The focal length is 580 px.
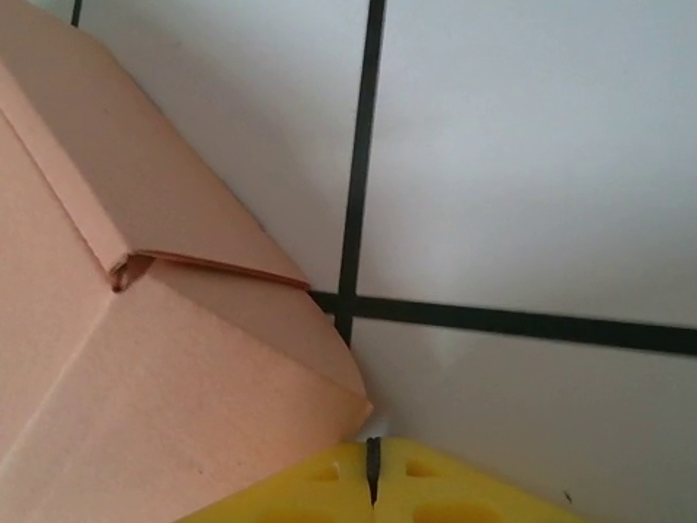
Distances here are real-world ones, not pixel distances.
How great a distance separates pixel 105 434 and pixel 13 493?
19 millimetres

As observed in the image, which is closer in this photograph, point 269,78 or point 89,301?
point 89,301

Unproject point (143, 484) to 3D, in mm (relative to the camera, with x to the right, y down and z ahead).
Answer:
(-30, 32, 84)

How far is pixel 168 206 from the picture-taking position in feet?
0.303

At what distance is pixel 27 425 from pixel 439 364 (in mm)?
62

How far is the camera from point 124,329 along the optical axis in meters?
0.076

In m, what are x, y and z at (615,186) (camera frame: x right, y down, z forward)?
(0.039, -0.011, 0.083)

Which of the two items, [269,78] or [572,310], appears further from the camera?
[269,78]

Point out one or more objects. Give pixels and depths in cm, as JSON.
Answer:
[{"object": "box", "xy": [43, 344], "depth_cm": 8.2}]

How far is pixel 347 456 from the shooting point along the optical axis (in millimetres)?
83

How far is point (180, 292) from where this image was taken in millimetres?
76

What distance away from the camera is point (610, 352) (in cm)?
8.1

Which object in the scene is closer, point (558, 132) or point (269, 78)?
point (558, 132)

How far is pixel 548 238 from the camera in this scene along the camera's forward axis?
0.286 ft

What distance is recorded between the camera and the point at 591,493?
0.263ft

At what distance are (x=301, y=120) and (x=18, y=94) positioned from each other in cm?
4.9

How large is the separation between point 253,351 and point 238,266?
0.017 metres

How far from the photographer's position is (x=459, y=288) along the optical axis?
0.094 m
